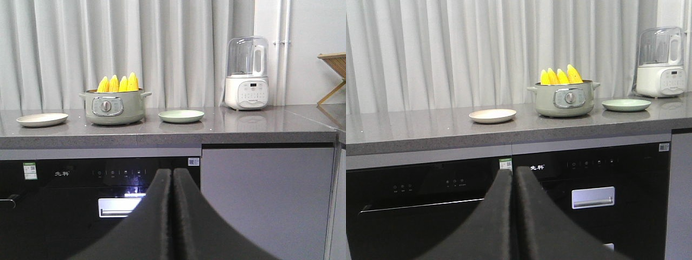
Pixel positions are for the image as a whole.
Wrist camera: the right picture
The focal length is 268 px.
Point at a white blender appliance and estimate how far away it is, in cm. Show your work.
Position in the image: (662, 65)
Edge pixels: (660, 27), (660, 97)
Size in pixels = 97 − 27 = 70 px
Real size ≈ 35.4 cm
Distance from the camera = focal length × real size / size in pixels = 268 × 35.4 / 70 = 135.5 cm
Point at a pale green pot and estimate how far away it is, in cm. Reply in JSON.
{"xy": [564, 99], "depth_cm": 99.9}
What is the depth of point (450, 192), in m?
0.932
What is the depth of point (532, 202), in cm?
8.7
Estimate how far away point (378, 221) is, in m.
0.911
